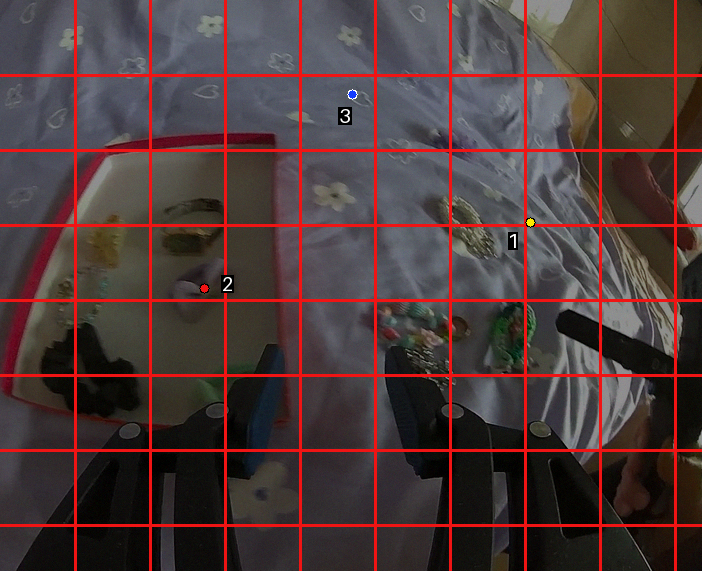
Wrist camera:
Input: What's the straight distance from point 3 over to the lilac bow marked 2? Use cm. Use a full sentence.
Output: The 3D distance between point 3 and the lilac bow marked 2 comes to 41.3 centimetres.
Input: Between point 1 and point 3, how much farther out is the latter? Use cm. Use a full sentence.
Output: Depth-wise, point 3 exceeds point 1 by 5.8 centimetres.
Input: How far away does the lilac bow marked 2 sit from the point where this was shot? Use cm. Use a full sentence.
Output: From the viewpoint of this photo, the lilac bow marked 2 is 19.2 centimetres away.
